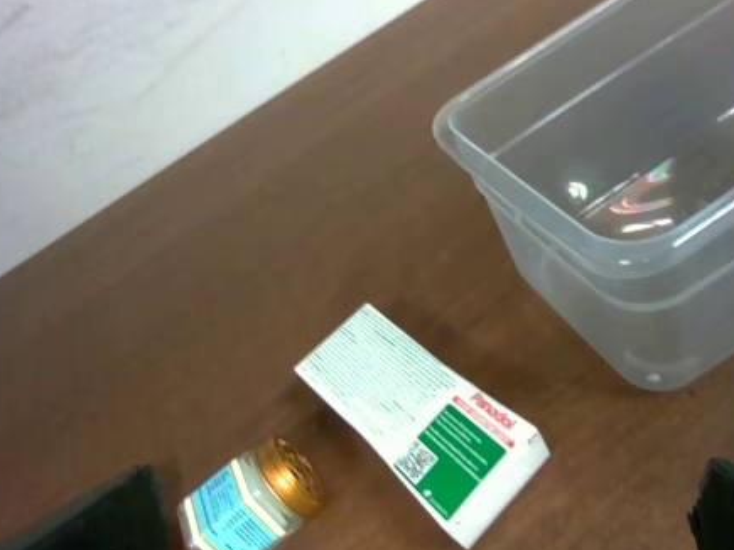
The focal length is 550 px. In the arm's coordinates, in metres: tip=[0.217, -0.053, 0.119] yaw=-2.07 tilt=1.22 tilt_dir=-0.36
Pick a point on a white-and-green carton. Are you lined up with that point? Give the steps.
White-and-green carton: pixel (461, 447)
Spot straight below the gripper: below the image
Error right in the image ≈ -0.027 m
Error up in the image ≈ 0.060 m
Image right, in the arm's axes = (cos(yaw), sin(yaw)) = (cos(-2.07), sin(-2.07)) = (-0.479, -0.878)
Image up, in the arm's axes = (-sin(yaw), cos(yaw)) = (0.878, -0.479)
Move = error right * image right + error up * image up = -0.027 * (-0.479, -0.878) + 0.060 * (0.878, -0.479) = (0.066, -0.005) m
Goal = tip + move = (0.217, -0.053) + (0.066, -0.005) = (0.283, -0.058) m
Distance to move = sqrt(0.066^2 + (-0.005)^2) = 0.066 m
Lined up (within 0.02 m)? 0.066 >= 0.02, so no
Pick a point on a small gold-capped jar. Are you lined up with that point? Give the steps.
Small gold-capped jar: pixel (259, 498)
Spot straight below the gripper: below the image
Error right in the image ≈ -0.113 m
Error up in the image ≈ 0.050 m
Image right, in the arm's axes = (cos(yaw), sin(yaw)) = (cos(-2.07), sin(-2.07)) = (-0.479, -0.878)
Image up, in the arm's axes = (-sin(yaw), cos(yaw)) = (0.878, -0.479)
Move = error right * image right + error up * image up = -0.113 * (-0.479, -0.878) + 0.050 * (0.878, -0.479) = (0.098, 0.075) m
Goal = tip + move = (0.217, -0.053) + (0.098, 0.075) = (0.315, 0.022) m
Distance to move = sqrt(0.098^2 + 0.075^2) = 0.123 m
Lined up (within 0.02 m)? 0.123 >= 0.02, so no
